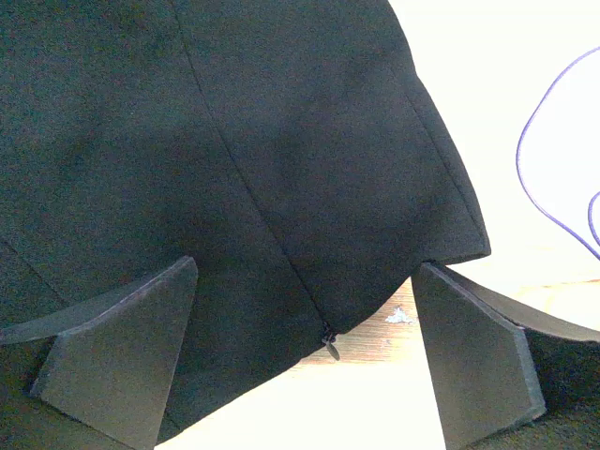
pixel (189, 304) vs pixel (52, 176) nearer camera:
Pixel (189, 304).
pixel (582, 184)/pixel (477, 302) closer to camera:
Pixel (477, 302).
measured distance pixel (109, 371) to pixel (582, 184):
220 mm.
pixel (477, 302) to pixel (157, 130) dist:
153 mm.
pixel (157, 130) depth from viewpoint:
174 mm.
